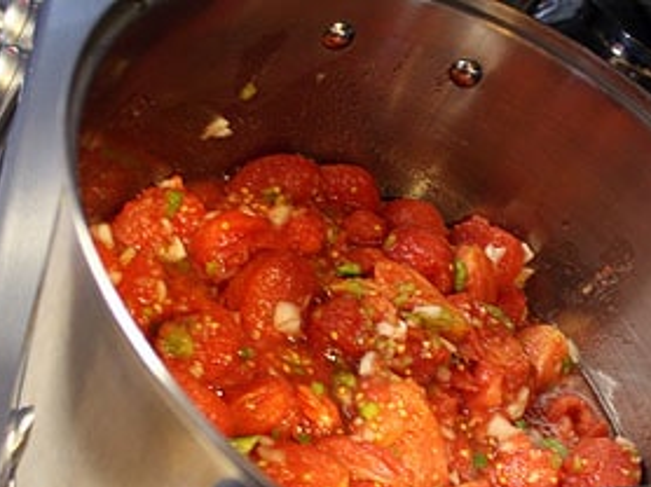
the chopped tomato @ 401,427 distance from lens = 86 cm.
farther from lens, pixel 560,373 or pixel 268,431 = Pixel 560,373.
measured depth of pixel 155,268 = 86 cm.
